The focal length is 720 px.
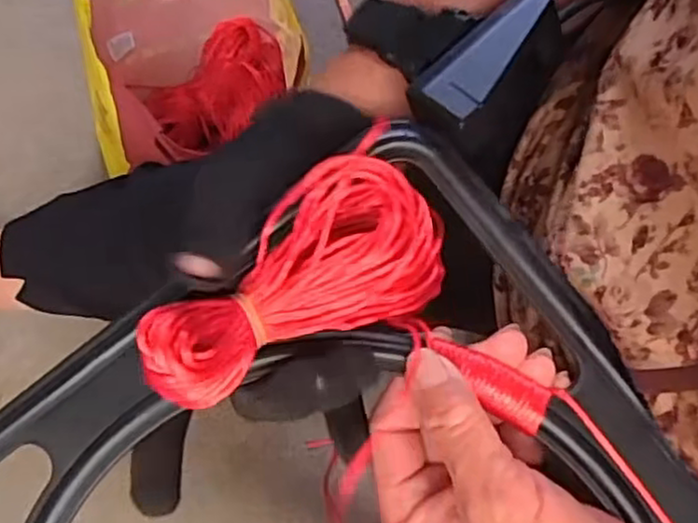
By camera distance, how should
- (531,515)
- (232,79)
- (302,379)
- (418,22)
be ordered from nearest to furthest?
1. (531,515)
2. (302,379)
3. (418,22)
4. (232,79)

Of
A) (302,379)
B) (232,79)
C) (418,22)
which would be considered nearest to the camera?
(302,379)

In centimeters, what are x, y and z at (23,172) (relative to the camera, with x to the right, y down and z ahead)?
(-38.5, -10.6, 82.5)

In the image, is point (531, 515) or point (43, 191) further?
point (43, 191)

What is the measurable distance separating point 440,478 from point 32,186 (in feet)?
2.351

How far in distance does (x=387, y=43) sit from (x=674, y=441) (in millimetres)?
197

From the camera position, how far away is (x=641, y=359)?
0.261 m

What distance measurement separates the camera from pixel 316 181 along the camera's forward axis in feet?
0.906

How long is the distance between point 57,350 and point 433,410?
2.009 feet

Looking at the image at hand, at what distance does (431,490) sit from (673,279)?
0.377 feet

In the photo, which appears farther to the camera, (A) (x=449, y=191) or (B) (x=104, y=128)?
(B) (x=104, y=128)

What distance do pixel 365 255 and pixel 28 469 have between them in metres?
0.634

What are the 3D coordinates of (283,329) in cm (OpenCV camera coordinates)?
(-2.5, 2.5, 26.5)

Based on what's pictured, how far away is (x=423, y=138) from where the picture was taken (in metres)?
0.288

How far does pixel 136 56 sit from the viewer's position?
2.680 ft

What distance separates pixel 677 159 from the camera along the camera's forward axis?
10.16 inches

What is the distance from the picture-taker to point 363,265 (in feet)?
0.894

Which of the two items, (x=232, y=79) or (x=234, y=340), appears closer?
(x=234, y=340)

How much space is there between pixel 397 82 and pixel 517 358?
13.1 centimetres

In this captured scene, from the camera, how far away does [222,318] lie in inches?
9.91

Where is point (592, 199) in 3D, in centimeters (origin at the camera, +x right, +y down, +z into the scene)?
(9.3, -2.4, 28.6)

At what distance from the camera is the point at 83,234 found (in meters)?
0.575

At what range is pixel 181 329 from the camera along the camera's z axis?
0.790ft
